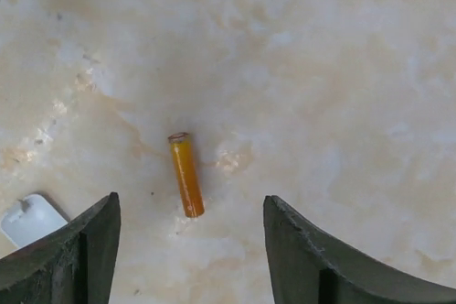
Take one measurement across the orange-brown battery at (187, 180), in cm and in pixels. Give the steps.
True size ≈ 4.4 cm
Opposite edges: (178, 133), (194, 217)
Size in the image = √((194 − 178)² + (217 − 133)²) = 86 px
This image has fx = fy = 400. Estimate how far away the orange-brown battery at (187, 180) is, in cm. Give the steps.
Depth = focal length × true size / size in the image = 400 × 4.4 / 86 = 20.5 cm
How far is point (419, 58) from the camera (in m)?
0.213
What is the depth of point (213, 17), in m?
0.194
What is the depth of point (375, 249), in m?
0.232
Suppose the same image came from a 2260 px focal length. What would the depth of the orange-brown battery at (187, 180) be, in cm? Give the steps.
Depth = focal length × true size / size in the image = 2260 × 4.4 / 86 = 115.6 cm
